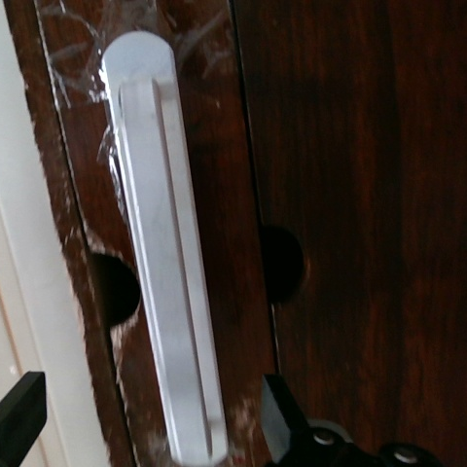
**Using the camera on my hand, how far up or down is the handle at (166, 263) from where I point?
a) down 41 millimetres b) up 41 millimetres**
b

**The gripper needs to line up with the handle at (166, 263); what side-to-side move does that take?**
right 7 millimetres

